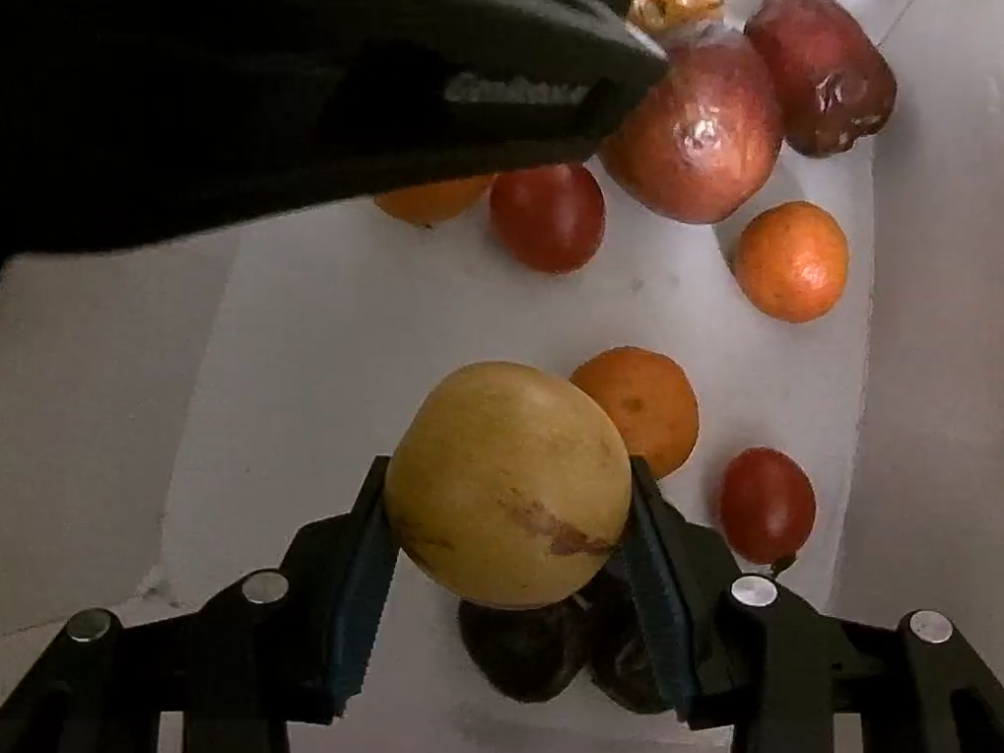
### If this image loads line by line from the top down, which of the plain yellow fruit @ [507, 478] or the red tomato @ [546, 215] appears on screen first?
the red tomato

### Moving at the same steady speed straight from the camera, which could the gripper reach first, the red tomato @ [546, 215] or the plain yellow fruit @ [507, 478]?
the plain yellow fruit

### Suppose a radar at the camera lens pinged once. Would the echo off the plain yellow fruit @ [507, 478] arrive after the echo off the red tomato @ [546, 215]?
no

